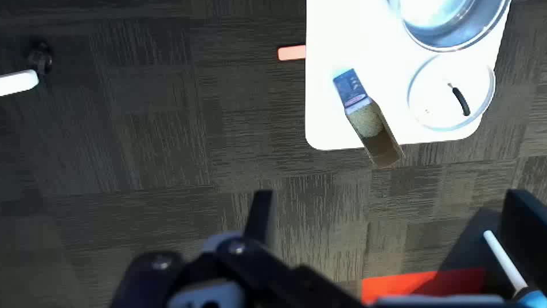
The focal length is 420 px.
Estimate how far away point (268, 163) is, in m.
1.564
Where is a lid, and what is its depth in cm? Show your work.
Pixel: (453, 82)
Edges: (430, 128), (470, 57)
Apparent span = sqrt((470 - 430)**2 + (128 - 57)**2) = 81 px
Real span ~ 14.9 cm
Distance from the camera = focal length * real span / apparent span = 420 * 14.9 / 81 = 77.3 cm
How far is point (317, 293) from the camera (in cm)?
9.0
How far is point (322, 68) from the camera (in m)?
0.748
